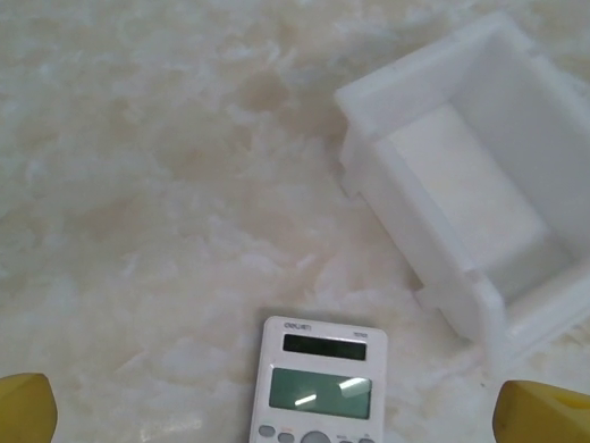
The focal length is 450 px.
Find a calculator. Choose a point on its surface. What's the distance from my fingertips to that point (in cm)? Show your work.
Where the fingertips would meet: at (274, 400), depth ≈ 9.4 cm
Calculator: at (317, 427), depth ≈ 26.0 cm
Forward = object depth - fingertip depth = 26.0 - 9.4 = 16.6 cm
Right of the fingertips ≈ 2.6 cm
Down from the fingertips ≈ 7.6 cm
Total distance = sqrt(forward^2 + right^2 + down^2) = sqrt(16.6^2 + 2.6^2 + 7.6^2) = 18.4 cm
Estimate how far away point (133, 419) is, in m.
0.274
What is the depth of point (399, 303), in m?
0.294
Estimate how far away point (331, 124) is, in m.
0.333
